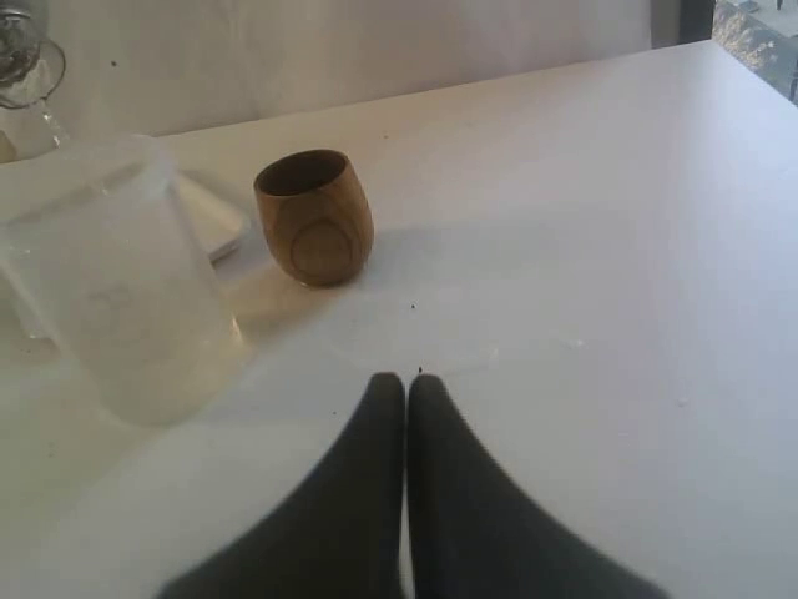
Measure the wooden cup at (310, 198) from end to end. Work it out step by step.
Actual span ~ 10.4 cm
Edges: (297, 152), (335, 284)
Apparent span = sqrt((335 - 297)**2 + (284 - 152)**2) = 137 px
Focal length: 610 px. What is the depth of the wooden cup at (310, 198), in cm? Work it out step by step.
Distance = focal length * actual span / apparent span = 610 * 10.4 / 137 = 46.3 cm
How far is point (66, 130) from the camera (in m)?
0.81
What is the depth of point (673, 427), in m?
0.31
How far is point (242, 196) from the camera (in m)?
0.64
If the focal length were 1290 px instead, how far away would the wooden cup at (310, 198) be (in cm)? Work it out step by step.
Distance = focal length * actual span / apparent span = 1290 * 10.4 / 137 = 97.9 cm
